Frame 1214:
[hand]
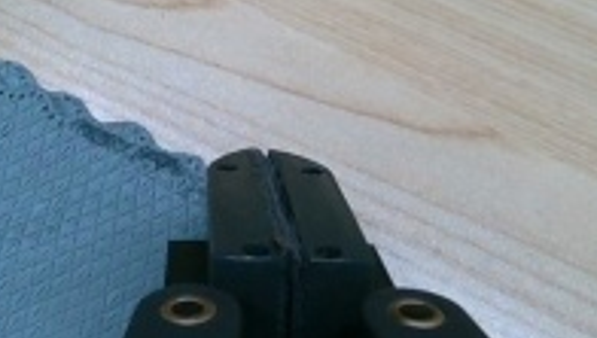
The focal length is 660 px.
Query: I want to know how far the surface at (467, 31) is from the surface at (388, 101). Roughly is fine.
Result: 3 centimeters
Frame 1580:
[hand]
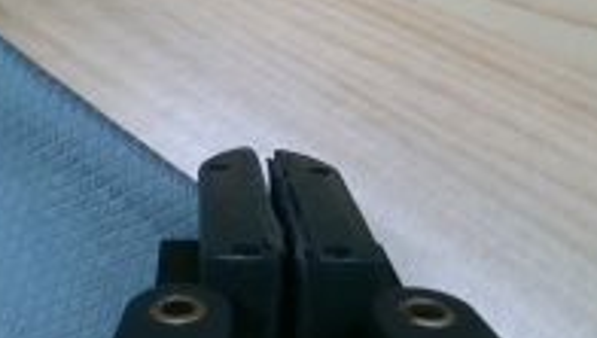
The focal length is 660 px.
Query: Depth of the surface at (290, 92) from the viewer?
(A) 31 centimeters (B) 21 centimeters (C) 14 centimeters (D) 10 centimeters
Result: C
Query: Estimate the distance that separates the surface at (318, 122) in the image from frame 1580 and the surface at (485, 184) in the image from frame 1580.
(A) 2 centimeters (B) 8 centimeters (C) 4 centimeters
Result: C
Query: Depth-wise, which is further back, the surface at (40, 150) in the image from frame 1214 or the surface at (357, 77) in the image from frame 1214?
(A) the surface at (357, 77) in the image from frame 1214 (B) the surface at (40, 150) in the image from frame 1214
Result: A
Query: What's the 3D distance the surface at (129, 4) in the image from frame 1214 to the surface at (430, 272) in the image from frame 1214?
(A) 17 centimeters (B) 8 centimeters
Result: B
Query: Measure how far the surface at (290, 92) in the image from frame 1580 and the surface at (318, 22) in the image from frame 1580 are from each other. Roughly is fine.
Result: 2 centimeters
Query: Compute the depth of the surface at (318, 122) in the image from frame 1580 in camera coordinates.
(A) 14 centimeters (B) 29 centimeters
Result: A
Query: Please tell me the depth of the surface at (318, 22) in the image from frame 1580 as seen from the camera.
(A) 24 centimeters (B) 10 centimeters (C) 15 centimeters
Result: C
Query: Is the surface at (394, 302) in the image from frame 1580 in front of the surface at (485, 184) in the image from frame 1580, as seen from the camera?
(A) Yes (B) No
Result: A
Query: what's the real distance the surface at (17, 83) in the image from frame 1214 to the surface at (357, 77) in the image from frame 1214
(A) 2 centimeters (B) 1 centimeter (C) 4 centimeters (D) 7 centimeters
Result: D
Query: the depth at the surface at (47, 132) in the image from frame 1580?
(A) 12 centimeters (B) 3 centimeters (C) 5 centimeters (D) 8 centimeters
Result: A
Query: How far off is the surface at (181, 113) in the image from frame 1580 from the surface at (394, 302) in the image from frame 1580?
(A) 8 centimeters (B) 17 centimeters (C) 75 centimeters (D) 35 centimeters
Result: A
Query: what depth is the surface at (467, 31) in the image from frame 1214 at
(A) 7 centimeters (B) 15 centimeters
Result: B
